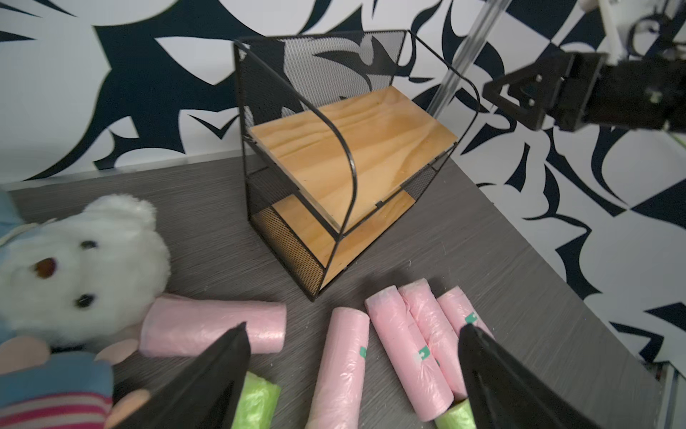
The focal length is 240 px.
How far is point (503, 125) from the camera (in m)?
0.617
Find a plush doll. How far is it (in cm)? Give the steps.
Pixel: (84, 267)
Opposite edges: (84, 208), (84, 343)
Span in pixels = 343 - 208 = 135 px
Physical span: about 12.0 cm
Depth = focal length * physical span / span in pixels = 240 * 12.0 / 135 = 21.3 cm
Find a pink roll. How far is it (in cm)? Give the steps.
Pixel: (425, 385)
Opposite edges: (391, 362), (426, 345)
Span in pixels = sqrt((426 - 391)^2 + (362 - 345)^2) = 39 px
Physical span: about 5.0 cm
Depth = focal length * physical span / span in pixels = 240 * 5.0 / 39 = 30.8 cm
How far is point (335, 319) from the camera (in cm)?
30.1
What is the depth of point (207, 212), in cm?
37.1
